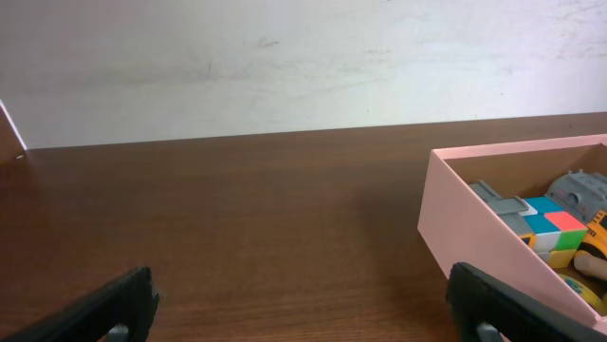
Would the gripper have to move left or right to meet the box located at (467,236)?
Right, judging by the image.
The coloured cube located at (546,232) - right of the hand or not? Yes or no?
yes
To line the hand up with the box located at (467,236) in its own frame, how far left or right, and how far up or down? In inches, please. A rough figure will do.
To line the gripper up with the box located at (467,236) in its own frame, it should move 5 in to the right and 4 in down.
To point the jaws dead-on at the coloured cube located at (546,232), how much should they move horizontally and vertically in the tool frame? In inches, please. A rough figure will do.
The gripper should go 8 in to the right and 4 in down.
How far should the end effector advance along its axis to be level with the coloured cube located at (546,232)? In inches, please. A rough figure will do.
Estimated 6 in.
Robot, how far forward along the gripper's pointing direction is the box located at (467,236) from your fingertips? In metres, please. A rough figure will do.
0.14 m from the fingertips.
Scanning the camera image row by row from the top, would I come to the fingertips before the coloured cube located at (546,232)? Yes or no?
No.
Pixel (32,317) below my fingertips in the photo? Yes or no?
Yes.
